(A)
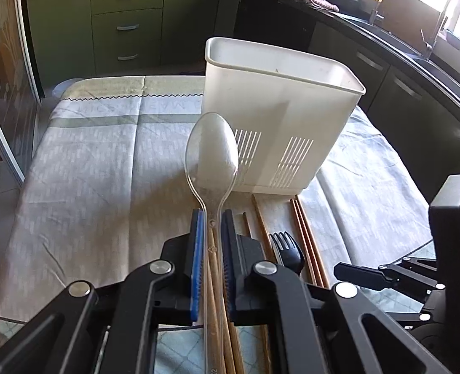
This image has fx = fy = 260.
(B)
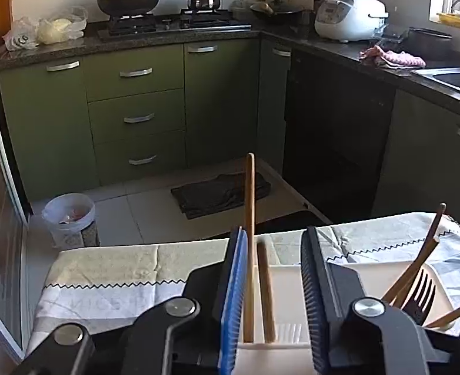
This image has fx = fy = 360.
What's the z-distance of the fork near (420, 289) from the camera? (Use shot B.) The fork near (420, 289) appears at a camera distance of 21.6 centimeters.
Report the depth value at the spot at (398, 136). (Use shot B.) The camera is separated from the spot at (398, 136) by 105.5 centimeters.
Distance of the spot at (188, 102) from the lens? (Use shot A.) The spot at (188, 102) appears at a camera distance of 40.3 centimeters.
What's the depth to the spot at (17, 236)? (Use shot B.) The spot at (17, 236) lies at roughly 139.5 centimeters from the camera.
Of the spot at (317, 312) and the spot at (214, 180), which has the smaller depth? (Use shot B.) From the camera's viewpoint, the closer of the spot at (317, 312) and the spot at (214, 180) is the spot at (317, 312).
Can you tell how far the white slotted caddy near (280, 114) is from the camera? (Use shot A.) The picture puts the white slotted caddy near (280, 114) at a depth of 21.4 centimeters.
